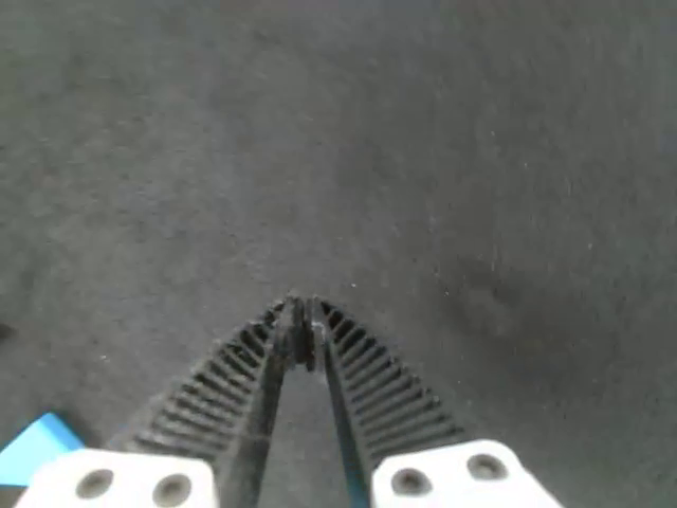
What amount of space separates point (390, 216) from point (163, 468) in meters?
0.117

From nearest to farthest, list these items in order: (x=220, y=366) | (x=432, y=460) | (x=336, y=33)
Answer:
(x=432, y=460), (x=220, y=366), (x=336, y=33)

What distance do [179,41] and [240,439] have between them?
0.139 m

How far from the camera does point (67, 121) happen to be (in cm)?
17.1

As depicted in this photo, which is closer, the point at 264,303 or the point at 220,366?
the point at 220,366

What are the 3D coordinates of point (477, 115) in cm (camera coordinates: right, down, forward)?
(5.1, -4.6, 16.9)

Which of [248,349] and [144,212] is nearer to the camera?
[248,349]

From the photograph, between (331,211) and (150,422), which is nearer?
(150,422)

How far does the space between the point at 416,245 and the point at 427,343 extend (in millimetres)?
36

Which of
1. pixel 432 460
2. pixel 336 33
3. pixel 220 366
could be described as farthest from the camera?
pixel 336 33

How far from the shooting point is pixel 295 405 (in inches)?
6.99

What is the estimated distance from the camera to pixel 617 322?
175mm

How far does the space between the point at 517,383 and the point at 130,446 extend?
14.1cm

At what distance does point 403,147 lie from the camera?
17.0cm

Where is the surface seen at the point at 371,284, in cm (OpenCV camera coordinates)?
(1.4, 1.4, 17.3)

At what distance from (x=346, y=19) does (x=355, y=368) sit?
123 mm

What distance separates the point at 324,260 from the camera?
17.3cm

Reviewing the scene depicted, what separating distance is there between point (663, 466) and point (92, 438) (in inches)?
8.42

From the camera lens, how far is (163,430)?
85 mm

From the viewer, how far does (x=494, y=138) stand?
6.68 inches

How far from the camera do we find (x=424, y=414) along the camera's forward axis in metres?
0.088

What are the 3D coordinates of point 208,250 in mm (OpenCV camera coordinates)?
(-45, 1, 173)

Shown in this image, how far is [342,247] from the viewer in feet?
0.566
